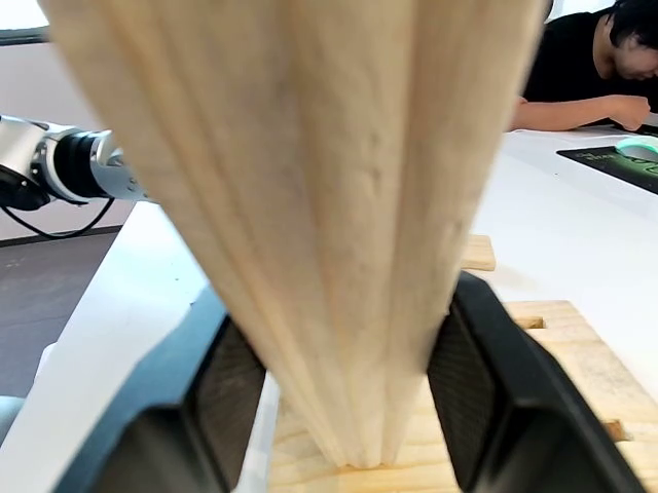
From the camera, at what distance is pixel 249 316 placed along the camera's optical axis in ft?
0.199

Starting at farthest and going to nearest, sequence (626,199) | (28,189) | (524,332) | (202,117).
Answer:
(626,199)
(28,189)
(524,332)
(202,117)

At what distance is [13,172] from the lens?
10.34 inches

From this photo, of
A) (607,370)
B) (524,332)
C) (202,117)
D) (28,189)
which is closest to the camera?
(202,117)

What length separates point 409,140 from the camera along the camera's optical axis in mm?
41

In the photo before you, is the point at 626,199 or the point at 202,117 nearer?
the point at 202,117

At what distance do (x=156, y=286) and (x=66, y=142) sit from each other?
14.7 centimetres

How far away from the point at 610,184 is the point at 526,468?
0.487 meters

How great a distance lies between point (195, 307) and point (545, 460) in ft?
0.228

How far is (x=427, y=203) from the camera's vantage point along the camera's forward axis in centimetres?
4.7

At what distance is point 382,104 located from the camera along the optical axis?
0.037m

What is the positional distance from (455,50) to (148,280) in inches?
13.77

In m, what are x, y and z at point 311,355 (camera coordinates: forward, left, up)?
(0.068, 0.005, -0.021)

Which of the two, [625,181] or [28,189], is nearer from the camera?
[28,189]

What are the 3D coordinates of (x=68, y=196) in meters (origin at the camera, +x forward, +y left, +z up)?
(0.288, 0.245, 0.060)

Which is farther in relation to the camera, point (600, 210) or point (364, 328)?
point (600, 210)

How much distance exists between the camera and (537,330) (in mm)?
197

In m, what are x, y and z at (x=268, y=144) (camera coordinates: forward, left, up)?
(0.040, 0.008, 0.015)

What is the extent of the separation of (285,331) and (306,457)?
0.321 feet

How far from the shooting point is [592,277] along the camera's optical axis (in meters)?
0.263

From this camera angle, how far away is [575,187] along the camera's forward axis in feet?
1.298

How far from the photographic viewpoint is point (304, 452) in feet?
0.439

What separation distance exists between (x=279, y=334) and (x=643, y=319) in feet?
0.943
